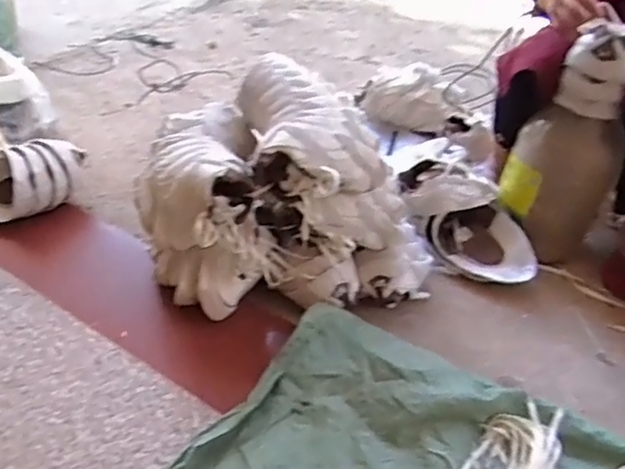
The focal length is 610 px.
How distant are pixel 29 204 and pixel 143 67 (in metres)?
0.961

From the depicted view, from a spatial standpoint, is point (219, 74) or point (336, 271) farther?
point (219, 74)

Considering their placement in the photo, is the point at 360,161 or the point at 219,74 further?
the point at 219,74

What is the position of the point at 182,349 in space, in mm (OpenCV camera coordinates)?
(-246, 217, 1143)

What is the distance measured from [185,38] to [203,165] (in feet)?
4.874

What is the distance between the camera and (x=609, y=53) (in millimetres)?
1170

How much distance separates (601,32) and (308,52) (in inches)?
56.70

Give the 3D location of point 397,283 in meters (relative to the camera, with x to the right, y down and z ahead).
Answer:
(0.159, 0.092, 1.155)

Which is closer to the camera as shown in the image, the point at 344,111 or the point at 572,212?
the point at 344,111

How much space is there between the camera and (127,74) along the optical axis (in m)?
2.019

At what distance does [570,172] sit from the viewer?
1.308 metres

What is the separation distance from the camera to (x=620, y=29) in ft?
3.952

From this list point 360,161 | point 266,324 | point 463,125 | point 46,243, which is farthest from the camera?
point 463,125

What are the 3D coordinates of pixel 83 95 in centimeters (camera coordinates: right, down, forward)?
(-70.4, -42.8, 184.3)

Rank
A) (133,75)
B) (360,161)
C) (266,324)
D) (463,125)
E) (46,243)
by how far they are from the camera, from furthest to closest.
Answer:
(133,75), (463,125), (46,243), (266,324), (360,161)

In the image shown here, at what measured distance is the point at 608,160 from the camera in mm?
1311

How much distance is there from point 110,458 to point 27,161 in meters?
0.673

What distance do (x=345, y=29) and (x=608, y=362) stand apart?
5.879 ft

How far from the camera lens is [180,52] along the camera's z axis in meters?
2.258

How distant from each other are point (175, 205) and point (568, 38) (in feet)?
2.830

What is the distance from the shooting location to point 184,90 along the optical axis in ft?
6.394

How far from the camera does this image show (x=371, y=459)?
0.924 metres

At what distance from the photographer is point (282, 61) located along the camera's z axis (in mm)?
1159
